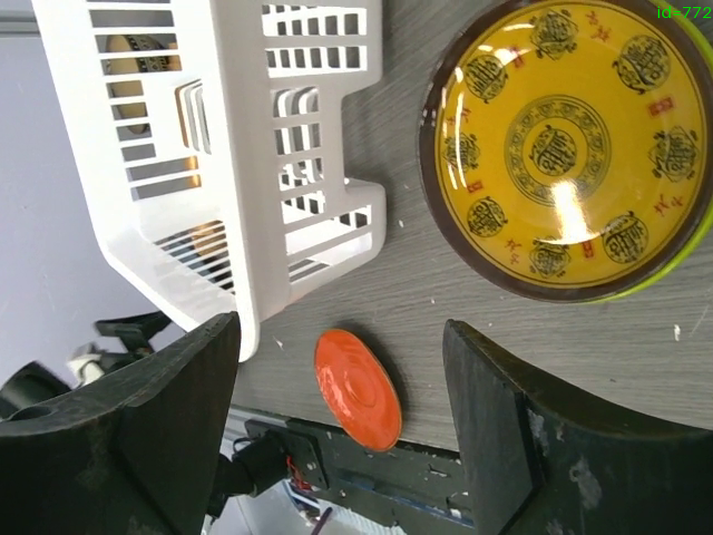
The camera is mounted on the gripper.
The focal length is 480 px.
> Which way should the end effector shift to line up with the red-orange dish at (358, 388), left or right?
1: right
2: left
1
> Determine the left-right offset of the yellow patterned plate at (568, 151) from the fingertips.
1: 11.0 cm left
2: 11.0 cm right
2
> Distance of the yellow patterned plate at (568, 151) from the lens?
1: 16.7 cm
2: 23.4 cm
2
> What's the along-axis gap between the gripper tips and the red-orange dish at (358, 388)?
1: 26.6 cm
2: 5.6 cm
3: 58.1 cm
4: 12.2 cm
4
